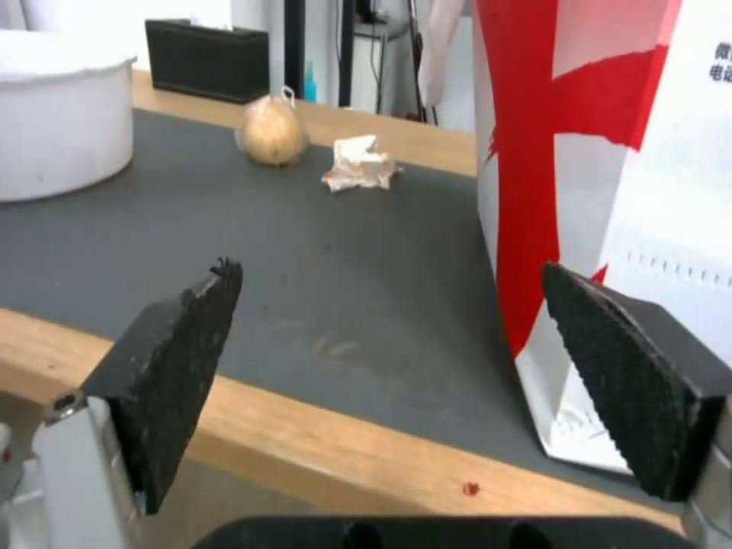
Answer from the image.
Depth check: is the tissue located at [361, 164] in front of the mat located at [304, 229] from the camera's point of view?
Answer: no
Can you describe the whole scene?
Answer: A table with a dark grey top and light wooden edges is seen from between two black gripper fingers. A white round container stands on the left and a tall red and white bag on the right, with a crumpled whitish scrap and a tan, plastic-wrapped round item towards the back. Behind them are a black box and some blurry equipment.
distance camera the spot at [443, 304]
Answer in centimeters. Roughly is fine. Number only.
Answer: 32
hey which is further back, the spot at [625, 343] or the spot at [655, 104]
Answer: spot at [655, 104]
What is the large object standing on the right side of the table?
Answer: It is a white bag with bold red markings.
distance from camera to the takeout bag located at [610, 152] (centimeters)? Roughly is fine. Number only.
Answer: 16
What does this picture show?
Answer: A gripper's two dark fingers are open in front of a wood-edged table with a grey surface, which holds a red and white bag, a white round container, a crumpled tissue and a round tan item in clear plastic.
